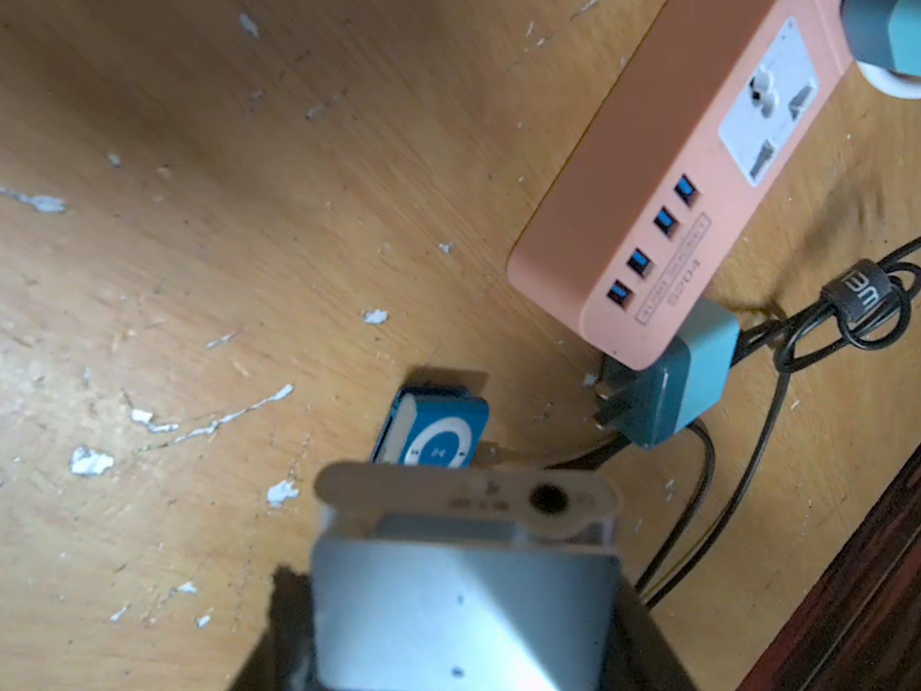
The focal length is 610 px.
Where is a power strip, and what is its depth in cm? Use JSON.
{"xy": [721, 90], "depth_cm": 15.5}
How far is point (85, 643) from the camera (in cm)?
15.3
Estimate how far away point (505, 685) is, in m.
0.082
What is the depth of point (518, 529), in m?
0.079
